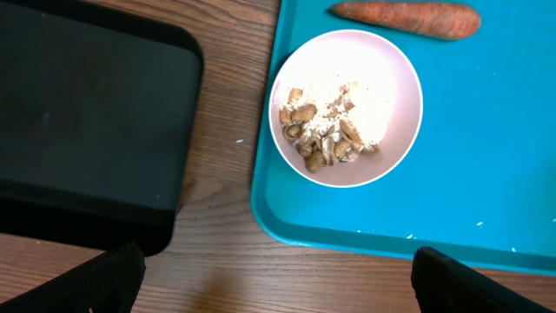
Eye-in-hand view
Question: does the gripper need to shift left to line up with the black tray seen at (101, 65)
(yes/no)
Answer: Yes

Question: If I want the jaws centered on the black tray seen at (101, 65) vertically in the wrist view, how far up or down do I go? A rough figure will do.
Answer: Up 4 cm

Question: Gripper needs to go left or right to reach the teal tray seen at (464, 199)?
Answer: Right

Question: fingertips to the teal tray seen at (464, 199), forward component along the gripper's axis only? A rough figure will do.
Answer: About 17 cm

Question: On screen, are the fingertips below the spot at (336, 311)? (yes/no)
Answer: No

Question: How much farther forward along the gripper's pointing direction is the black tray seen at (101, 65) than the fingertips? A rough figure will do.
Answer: About 18 cm

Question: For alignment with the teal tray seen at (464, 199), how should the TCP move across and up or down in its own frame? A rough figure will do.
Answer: Right 19 cm, then down 9 cm

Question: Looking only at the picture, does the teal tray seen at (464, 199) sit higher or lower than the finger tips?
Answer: Higher

